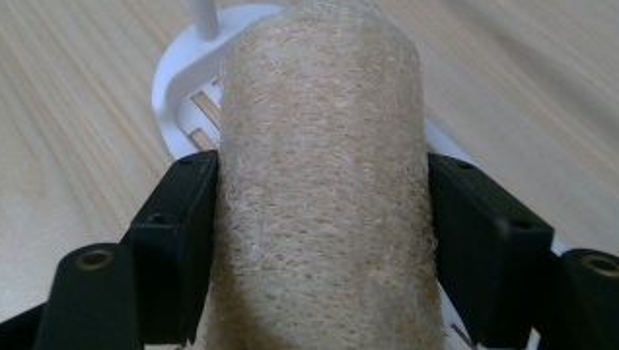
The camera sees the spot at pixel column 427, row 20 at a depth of 7 in.
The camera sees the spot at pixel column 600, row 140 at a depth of 6 in.
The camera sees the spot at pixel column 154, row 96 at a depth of 5 in.
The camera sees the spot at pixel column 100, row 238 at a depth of 5 in.
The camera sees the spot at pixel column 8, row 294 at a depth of 5 in.
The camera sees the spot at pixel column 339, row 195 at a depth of 3 in.
